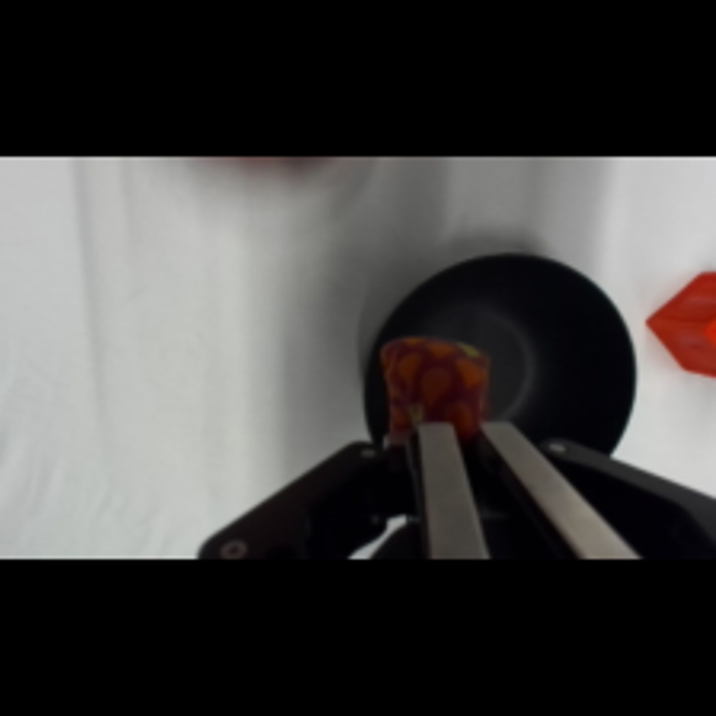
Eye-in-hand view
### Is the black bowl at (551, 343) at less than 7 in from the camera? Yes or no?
no

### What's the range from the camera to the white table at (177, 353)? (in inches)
11.6 in

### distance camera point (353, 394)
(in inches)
12.1 in

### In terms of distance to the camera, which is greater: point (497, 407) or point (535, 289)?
point (497, 407)

